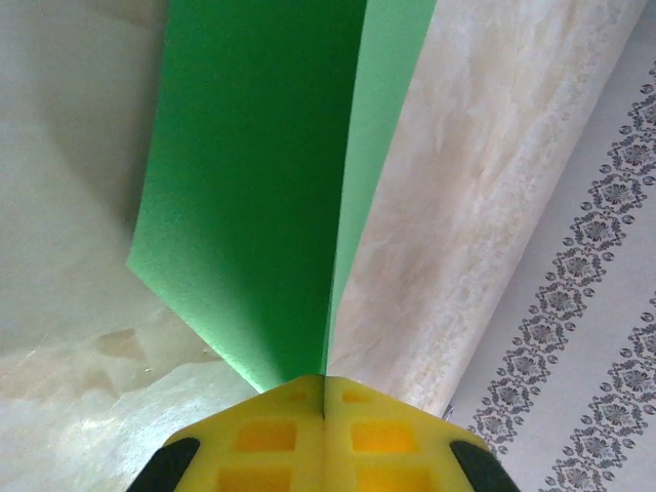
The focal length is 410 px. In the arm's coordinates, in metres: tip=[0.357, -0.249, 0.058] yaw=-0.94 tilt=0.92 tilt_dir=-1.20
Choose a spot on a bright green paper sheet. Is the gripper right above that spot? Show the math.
Bright green paper sheet: pixel (283, 91)
Spot straight below the gripper: (284, 367)
Error right in the picture ≈ 0.015 m
Error up in the picture ≈ 0.061 m
Picture right, in the arm's axes = (cos(yaw), sin(yaw)) = (cos(-0.94), sin(-0.94)) = (0.590, -0.808)
Picture up, in the arm's axes = (-sin(yaw), cos(yaw)) = (0.808, 0.590)
Move = error right × picture right + error up × picture up = 0.015 × (0.590, -0.808) + 0.061 × (0.808, 0.590) = (0.058, 0.024) m
New position = tip + move = (0.357, -0.249) + (0.058, 0.024) = (0.415, -0.225) m
Length of the move = √(0.058² + 0.024²) = 0.063 m
Lined up (within 0.02 m)? 0.063 ≥ 0.02, so no
